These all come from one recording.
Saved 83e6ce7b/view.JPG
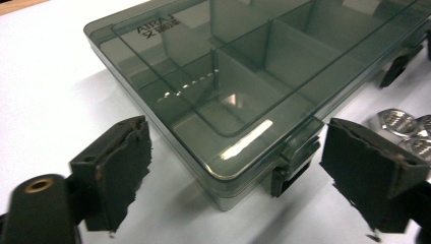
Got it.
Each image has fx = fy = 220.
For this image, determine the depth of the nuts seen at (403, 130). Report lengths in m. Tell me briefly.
0.125 metres, roughly.
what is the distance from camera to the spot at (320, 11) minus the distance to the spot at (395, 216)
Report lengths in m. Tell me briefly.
Estimated 0.095 metres.
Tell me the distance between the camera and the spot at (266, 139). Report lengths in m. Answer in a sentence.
I'd say 0.086 metres.
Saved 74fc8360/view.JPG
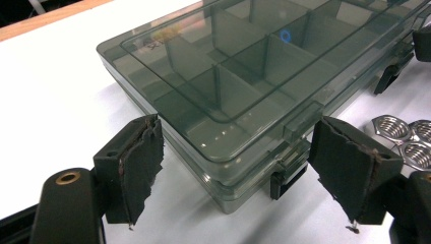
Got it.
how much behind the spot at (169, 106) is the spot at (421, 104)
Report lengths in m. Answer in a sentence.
The spot at (421, 104) is farther by 0.043 metres.
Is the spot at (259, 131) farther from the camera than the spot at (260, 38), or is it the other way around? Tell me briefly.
The spot at (260, 38), by depth.
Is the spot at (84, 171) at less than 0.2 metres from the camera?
Yes.
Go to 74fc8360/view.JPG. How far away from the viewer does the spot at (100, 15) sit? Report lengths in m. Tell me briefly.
0.274 metres.
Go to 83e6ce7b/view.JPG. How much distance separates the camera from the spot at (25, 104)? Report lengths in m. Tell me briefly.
0.159 metres.
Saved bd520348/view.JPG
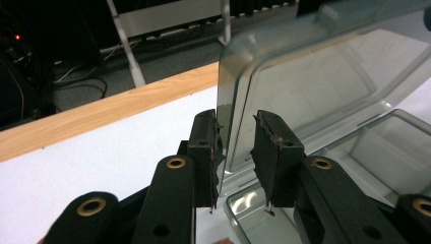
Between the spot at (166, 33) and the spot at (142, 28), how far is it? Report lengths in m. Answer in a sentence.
I'd say 0.555 metres.
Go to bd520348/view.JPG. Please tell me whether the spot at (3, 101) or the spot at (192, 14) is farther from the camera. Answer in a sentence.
The spot at (192, 14) is the farther one.
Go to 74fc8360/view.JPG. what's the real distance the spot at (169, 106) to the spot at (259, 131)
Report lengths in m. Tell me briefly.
roughly 0.049 metres
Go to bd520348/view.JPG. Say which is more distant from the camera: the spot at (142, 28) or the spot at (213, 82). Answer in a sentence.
The spot at (142, 28) is further away.
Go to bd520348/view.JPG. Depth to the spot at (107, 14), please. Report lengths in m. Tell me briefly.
1.610 metres or so.
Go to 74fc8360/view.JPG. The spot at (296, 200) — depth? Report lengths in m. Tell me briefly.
Close to 0.123 metres.
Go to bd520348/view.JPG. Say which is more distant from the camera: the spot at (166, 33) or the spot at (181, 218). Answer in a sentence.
The spot at (166, 33) lies farther out.
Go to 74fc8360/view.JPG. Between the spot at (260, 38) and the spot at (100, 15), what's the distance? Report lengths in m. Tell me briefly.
Approximately 0.225 metres.
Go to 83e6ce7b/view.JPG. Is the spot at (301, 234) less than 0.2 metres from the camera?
Yes.
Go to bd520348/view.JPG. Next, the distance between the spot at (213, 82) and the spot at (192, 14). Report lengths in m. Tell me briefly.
Approximately 1.396 metres.
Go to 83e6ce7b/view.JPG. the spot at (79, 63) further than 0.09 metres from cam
Yes.
